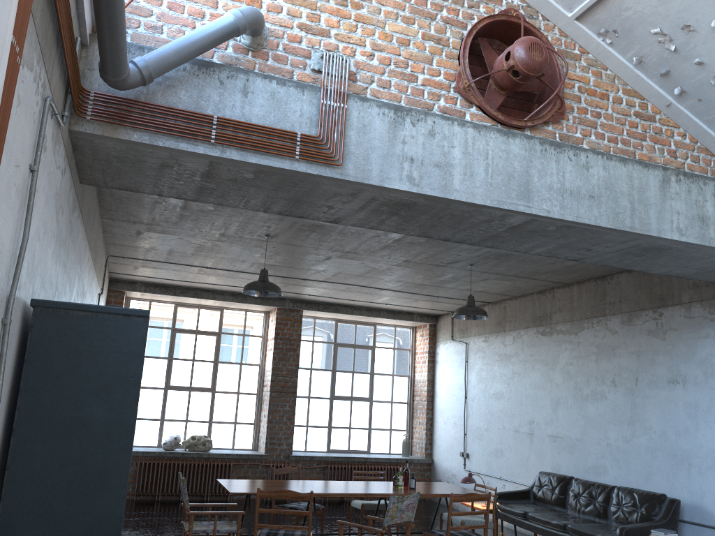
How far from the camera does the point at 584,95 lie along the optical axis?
547 centimetres

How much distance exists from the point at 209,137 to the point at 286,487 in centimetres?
453

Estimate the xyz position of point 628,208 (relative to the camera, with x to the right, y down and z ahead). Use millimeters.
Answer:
(2309, -508, 5271)

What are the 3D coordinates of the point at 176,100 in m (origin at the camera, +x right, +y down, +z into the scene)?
(-1.19, -1.10, 4.07)

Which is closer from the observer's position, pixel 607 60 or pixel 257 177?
pixel 257 177

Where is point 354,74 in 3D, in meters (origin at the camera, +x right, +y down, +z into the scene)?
(-0.02, -1.47, 4.70)

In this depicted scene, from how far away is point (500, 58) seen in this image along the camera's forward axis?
16.7ft

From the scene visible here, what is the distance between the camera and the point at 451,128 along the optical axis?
15.7 feet

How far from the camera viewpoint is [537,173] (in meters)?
5.00

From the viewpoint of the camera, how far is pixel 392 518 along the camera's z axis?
20.6 ft

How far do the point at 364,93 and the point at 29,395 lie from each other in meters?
3.06

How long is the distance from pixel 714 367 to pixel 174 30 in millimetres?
6654

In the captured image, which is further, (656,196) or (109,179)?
(656,196)

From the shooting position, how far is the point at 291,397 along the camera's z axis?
40.6ft

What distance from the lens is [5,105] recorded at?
2.04 m

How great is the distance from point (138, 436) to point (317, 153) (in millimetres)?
9534

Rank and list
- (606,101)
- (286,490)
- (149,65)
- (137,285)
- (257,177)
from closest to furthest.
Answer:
(149,65)
(257,177)
(606,101)
(286,490)
(137,285)

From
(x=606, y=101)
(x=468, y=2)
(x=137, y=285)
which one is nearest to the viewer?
(x=468, y=2)

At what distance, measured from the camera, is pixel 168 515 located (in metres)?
9.75

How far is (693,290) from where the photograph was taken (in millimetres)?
7490

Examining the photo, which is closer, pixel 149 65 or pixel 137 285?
pixel 149 65

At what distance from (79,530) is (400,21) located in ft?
13.6

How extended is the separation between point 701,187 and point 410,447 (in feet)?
31.5
